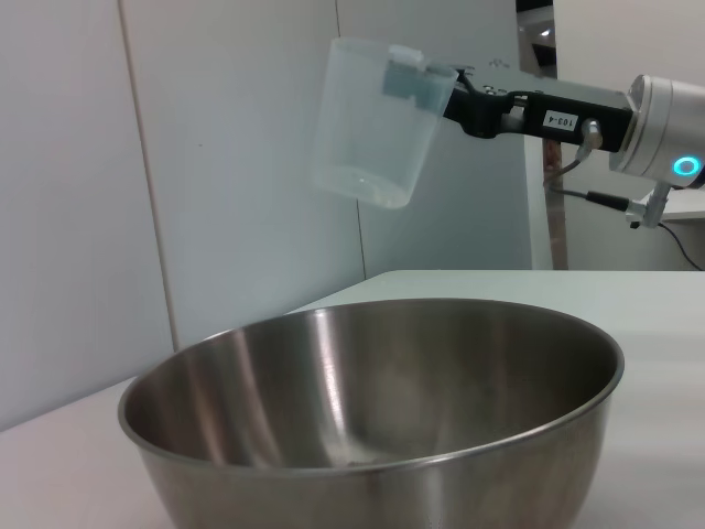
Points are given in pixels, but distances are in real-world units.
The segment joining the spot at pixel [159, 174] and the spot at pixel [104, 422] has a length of 0.259 meters.
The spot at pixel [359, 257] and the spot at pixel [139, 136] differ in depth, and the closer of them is the spot at pixel [139, 136].
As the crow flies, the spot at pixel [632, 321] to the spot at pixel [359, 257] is 0.427 meters.
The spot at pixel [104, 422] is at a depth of 0.525 meters.
